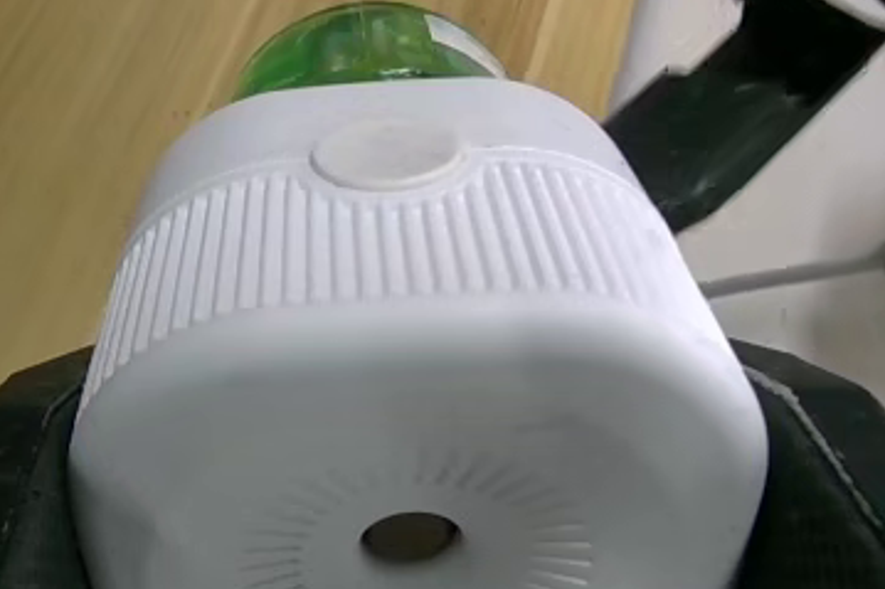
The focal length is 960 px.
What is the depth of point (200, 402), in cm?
6.9
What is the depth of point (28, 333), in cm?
33.4
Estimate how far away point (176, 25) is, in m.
0.38
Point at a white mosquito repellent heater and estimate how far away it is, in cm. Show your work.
Position in the image: (420, 452)
Edge pixels: (80, 418), (760, 418)
Apparent size = 760 − 80 = 680 px
True size ≈ 5.1 cm
Depth = focal length × true size ÷ apparent size = 960 × 5.1 ÷ 680 = 7.2 cm
